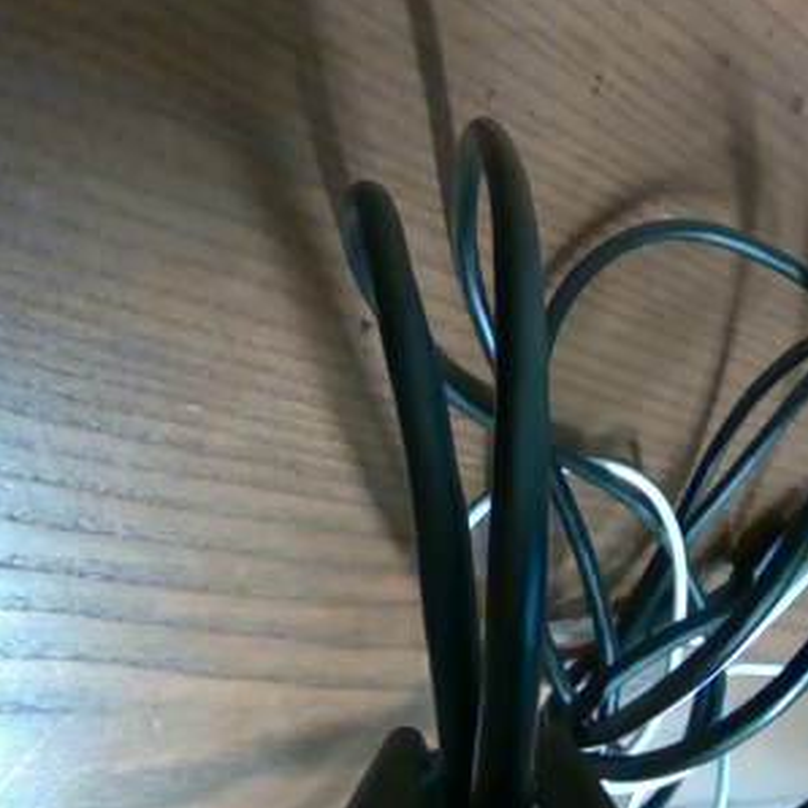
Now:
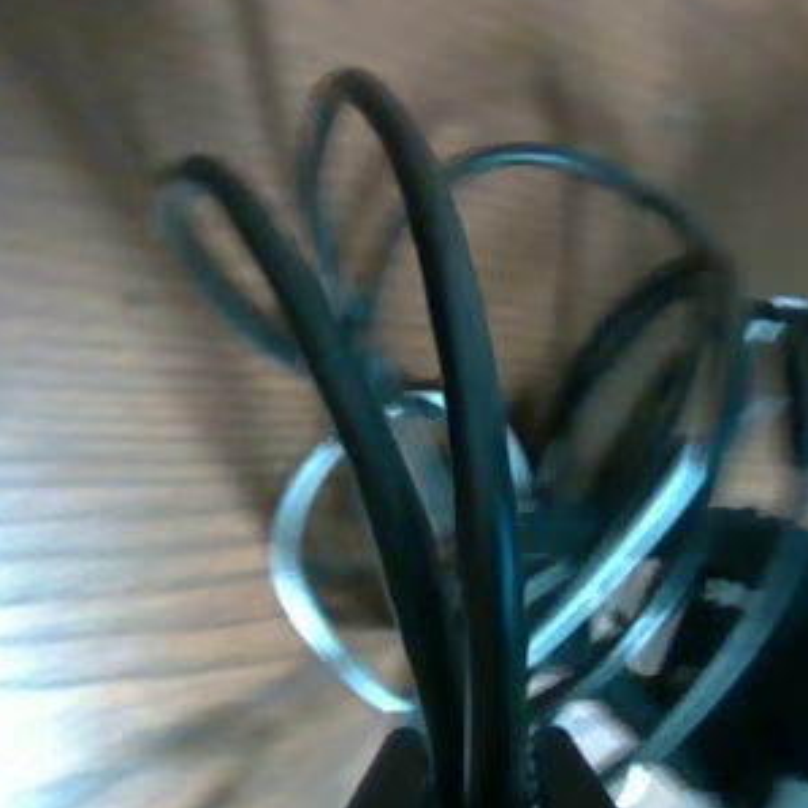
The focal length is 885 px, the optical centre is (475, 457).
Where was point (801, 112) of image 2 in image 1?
out of view
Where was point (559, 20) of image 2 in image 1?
[780, 130]
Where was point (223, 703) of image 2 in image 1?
[344, 722]
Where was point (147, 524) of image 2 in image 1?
[323, 538]
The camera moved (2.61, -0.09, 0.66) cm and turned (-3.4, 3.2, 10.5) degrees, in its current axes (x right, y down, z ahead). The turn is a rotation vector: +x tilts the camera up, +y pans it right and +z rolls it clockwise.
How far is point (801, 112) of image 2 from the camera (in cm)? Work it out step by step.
Same point in image 1: out of view, so can't triangulate
Depth by eye ≈ 29.4 cm
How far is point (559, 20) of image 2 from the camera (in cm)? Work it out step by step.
Same point in image 1: (780, 130)
Lens distortion: small
Corrected for the turn = (780, 130) rotated by (3.4, -3.2, -10.5) degrees = (663, 28)
Parallax in x = 663 - 559 = 104 px
Pixels from centre = 663 - 475 = 188 px
Depth = (focal length · move right - pixels from centre · move ahead) / parallax = (885 · 2.61 - 188 · 0.66) / 104 = (2309.85 - 124.08) / 104 = 2185.77 / 104 = 21.0 cm
